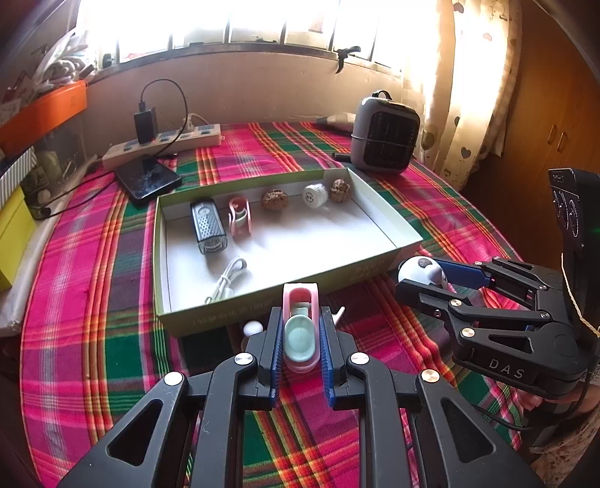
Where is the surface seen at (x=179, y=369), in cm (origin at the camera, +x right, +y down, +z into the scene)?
(-8.7, 8.2, 13.6)

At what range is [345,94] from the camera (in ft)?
1.793

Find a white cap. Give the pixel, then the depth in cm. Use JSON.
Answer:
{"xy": [314, 195], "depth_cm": 25.9}

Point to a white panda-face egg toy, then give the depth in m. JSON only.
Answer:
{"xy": [422, 270], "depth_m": 0.152}

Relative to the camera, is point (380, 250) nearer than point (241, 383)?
No

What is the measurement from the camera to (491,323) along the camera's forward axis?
8.8 cm

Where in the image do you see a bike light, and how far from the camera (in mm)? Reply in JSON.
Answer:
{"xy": [208, 227], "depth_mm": 199}

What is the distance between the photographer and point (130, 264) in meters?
0.187

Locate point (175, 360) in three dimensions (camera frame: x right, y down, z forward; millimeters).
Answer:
(-91, 77, 139)

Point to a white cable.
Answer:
[229,280]

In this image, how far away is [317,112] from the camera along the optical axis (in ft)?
1.868

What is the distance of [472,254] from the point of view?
26.5 cm

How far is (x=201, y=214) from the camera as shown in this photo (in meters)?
0.210

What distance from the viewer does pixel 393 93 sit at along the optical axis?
579 mm

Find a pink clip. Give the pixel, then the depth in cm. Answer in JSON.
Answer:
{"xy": [239, 214], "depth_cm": 23.1}

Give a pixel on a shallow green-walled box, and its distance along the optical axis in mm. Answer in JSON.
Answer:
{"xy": [379, 263], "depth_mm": 196}

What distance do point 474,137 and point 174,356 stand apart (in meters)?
1.080

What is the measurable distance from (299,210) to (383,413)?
0.787ft

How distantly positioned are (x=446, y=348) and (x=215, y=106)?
64.0cm

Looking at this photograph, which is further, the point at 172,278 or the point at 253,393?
the point at 172,278

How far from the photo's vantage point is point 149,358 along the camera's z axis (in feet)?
0.443

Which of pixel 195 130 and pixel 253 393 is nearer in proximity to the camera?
pixel 253 393

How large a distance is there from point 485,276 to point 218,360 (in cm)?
20.9
